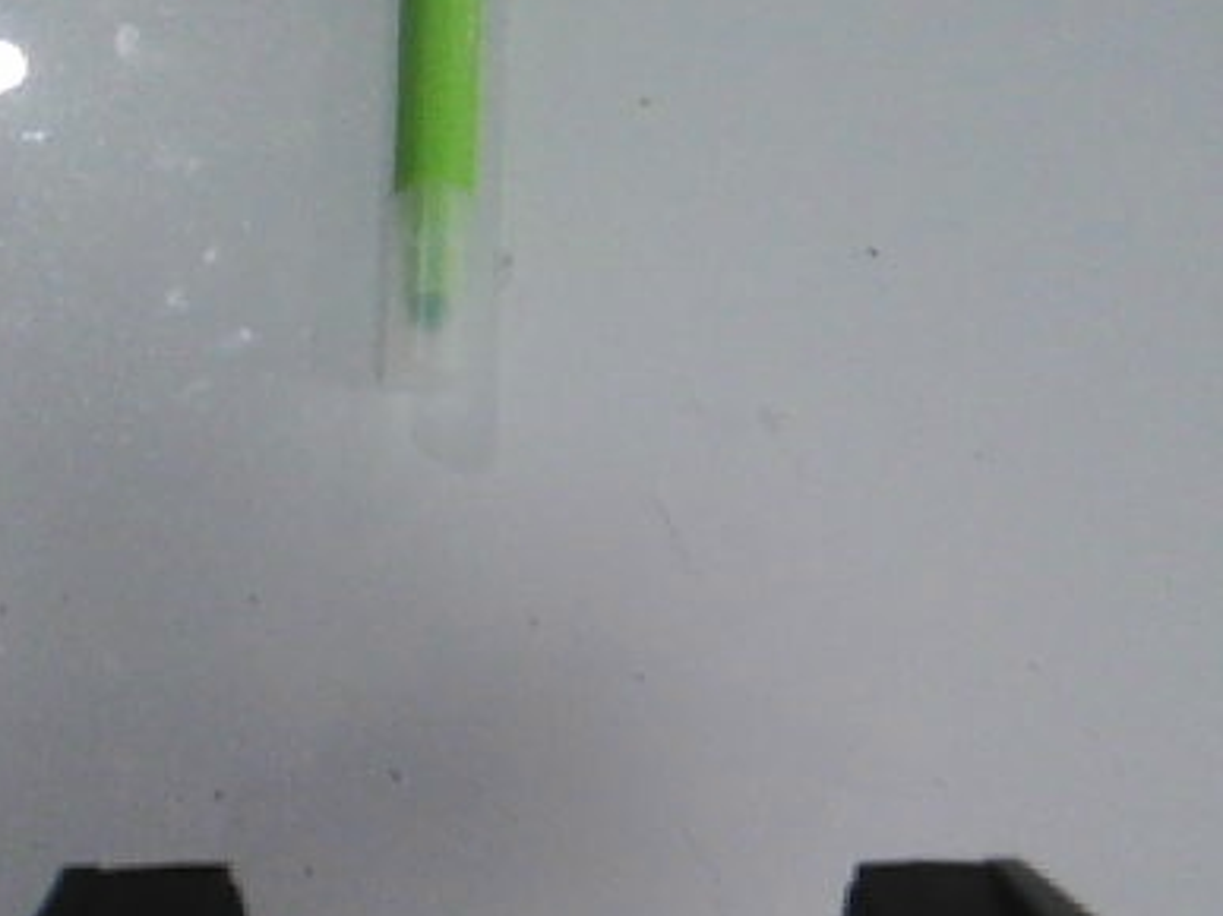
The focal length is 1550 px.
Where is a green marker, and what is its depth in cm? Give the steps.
Position in the image: (431, 298)
Edges: (399, 113), (478, 114)
Size in pixels = sqrt((478 - 399)^2 + (114 - 113)^2) = 79 px
True size: about 1.5 cm
Depth = focal length * true size / size in pixels = 1550 * 1.5 / 79 = 29.4 cm
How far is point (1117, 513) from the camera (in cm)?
29.7
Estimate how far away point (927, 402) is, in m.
0.30
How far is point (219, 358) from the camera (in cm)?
29.6
